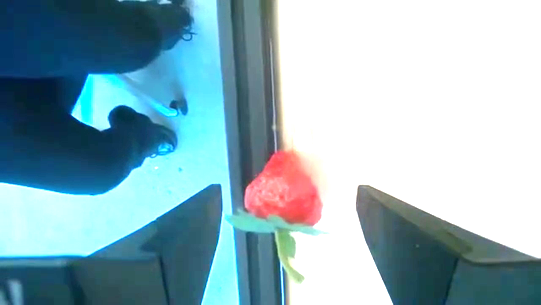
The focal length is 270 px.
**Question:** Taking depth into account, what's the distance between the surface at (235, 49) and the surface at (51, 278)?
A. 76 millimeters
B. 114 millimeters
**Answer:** B.

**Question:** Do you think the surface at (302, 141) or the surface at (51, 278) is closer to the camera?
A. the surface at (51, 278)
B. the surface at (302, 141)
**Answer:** A.

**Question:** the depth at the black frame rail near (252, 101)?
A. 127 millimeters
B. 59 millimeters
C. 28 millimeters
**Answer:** A.

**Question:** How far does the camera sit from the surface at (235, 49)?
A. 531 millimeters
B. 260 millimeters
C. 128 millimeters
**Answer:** C.

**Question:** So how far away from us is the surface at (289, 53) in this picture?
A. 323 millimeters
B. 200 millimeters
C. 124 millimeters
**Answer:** C.

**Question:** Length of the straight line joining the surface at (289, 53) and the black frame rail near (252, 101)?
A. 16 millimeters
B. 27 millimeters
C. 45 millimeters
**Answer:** B.

